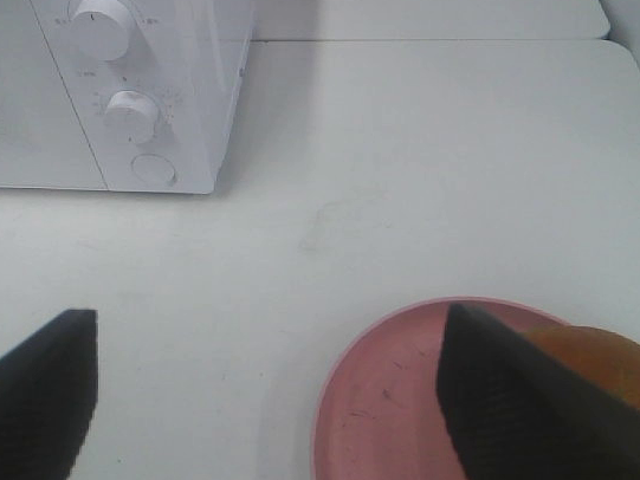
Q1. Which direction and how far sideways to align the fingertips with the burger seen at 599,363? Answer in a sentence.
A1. Measured sideways from the fingers, the position of the burger seen at 599,363 is 16.2 centimeters right.

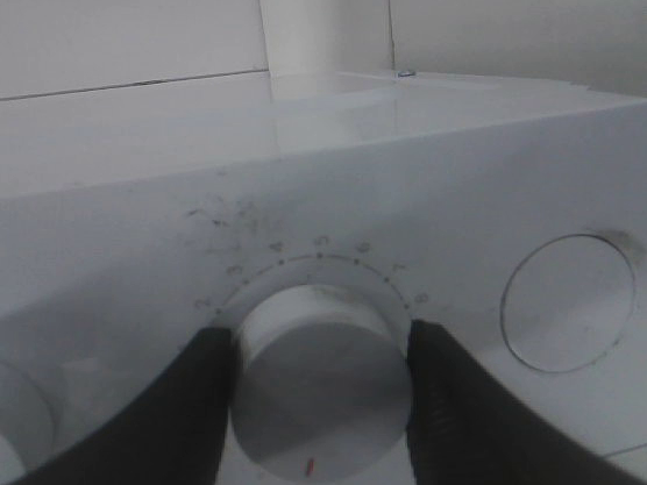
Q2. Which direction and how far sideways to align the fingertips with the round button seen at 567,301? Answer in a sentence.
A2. Measured sideways from the fingers, the position of the round button seen at 567,301 is 6.0 centimeters right.

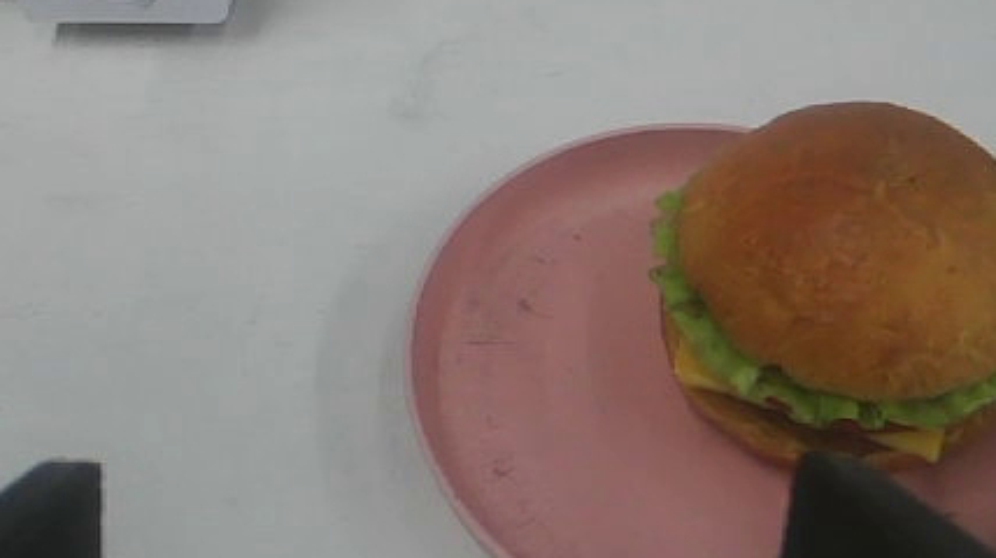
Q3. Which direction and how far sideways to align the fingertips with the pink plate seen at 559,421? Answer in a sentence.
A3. Measured sideways from the fingers, the position of the pink plate seen at 559,421 is 4.5 centimeters right.

